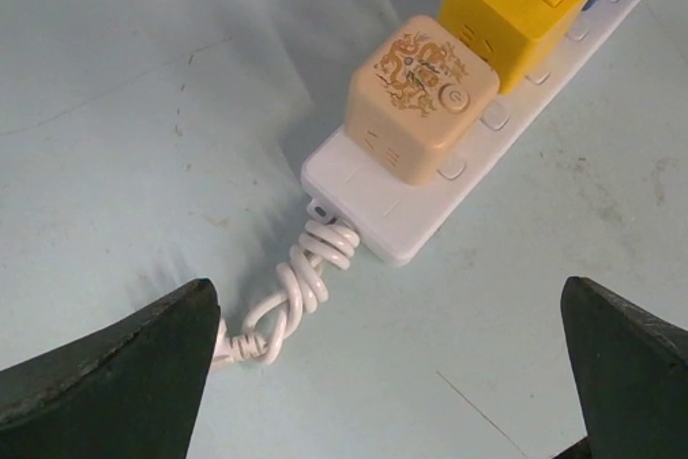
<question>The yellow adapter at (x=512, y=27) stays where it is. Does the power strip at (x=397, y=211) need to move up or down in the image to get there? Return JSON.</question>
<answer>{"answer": "up"}</answer>
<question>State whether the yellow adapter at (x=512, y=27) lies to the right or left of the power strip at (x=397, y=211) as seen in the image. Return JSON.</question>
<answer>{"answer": "right"}</answer>
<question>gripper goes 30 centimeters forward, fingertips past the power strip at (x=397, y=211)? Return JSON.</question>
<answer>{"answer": true}</answer>
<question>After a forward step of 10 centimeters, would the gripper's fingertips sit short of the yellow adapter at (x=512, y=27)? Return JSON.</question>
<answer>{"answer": true}</answer>
